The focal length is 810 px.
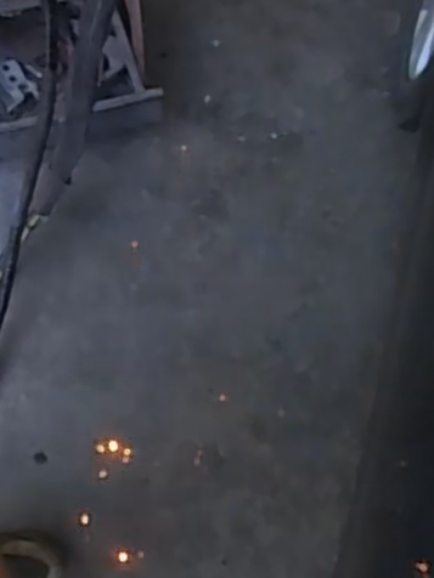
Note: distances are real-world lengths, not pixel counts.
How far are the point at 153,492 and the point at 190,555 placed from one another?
105 mm

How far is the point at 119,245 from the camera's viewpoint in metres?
1.435

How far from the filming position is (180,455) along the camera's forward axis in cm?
133.1

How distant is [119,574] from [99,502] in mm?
107

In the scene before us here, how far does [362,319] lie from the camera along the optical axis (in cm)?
141.4

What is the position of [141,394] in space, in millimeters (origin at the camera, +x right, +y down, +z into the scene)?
(-128, 172, 1368)

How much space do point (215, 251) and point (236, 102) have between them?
327mm

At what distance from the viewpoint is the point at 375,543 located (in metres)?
1.312

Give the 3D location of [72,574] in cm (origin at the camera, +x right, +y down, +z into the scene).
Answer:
(-22.0, 42.3, 125.5)

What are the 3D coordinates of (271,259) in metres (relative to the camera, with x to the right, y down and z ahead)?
(0.096, -0.057, 1.470)

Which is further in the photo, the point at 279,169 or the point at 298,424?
the point at 279,169

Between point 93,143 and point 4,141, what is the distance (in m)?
0.198

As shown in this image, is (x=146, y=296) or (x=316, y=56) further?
(x=316, y=56)

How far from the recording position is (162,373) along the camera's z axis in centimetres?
138.0

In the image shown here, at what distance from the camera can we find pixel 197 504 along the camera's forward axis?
1305mm

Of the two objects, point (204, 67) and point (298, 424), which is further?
point (204, 67)

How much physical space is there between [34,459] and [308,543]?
17.20 inches

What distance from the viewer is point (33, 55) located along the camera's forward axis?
4.679 feet

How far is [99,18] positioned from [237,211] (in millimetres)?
541

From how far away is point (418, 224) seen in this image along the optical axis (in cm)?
145.4

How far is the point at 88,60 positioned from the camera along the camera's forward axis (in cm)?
108.7
